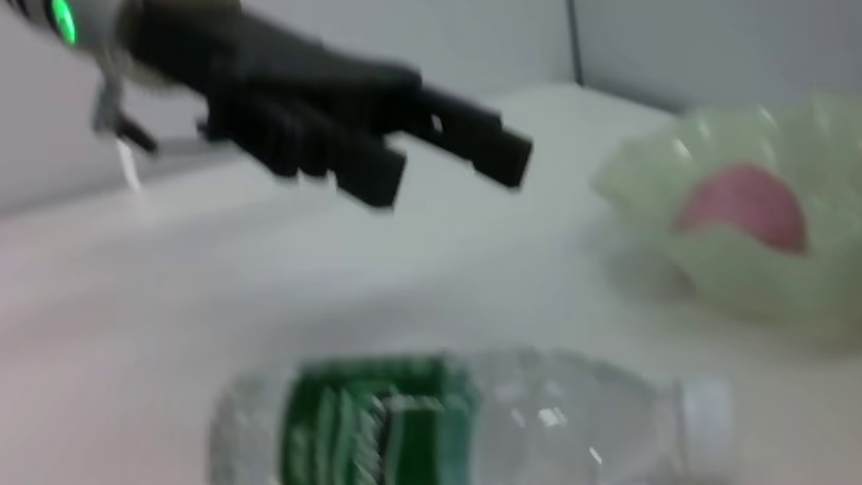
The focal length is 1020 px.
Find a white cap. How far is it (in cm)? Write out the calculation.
Pixel: (709, 421)
Edges: (705, 380), (713, 482)
Apparent span = √((713 − 705)² + (482 − 380)²) = 102 px
True span ≈ 3.3 cm
Depth = focal length × true span / apparent span = 1020 × 3.3 / 102 = 33.0 cm
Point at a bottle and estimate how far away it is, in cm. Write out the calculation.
Pixel: (509, 441)
Edges: (210, 442), (732, 442)
Apparent span = 732 − 210 = 522 px
True span ≈ 17.4 cm
Depth = focal length × true span / apparent span = 1020 × 17.4 / 522 = 34.0 cm
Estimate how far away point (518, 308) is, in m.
0.518
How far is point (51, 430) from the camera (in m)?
0.460
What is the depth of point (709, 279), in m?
0.471
